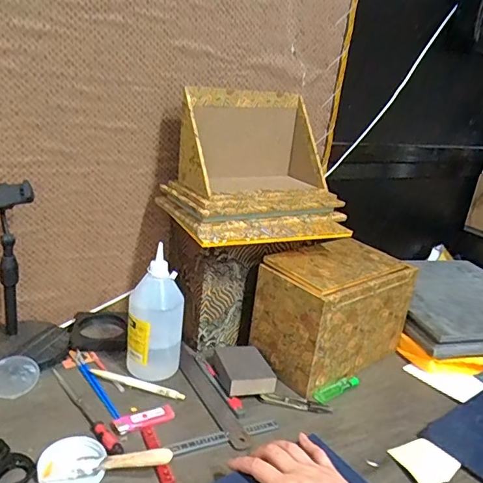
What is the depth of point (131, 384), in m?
0.661
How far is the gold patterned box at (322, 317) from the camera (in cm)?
77.6
